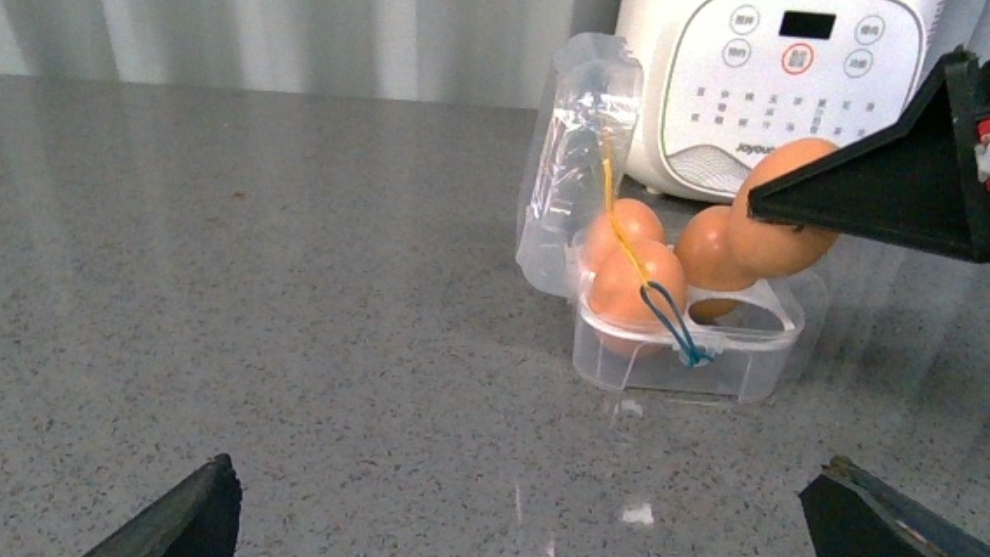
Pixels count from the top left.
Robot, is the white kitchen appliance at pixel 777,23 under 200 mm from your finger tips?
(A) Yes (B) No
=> (B)
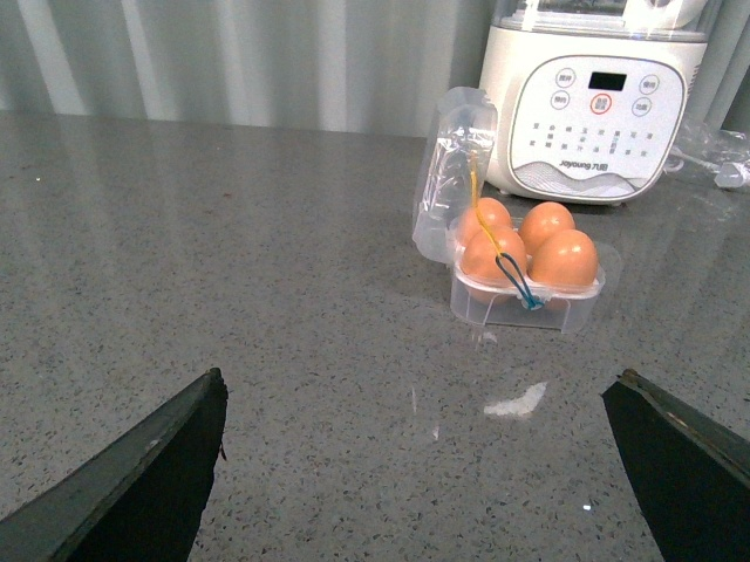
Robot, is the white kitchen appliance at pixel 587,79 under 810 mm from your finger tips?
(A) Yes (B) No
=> (A)
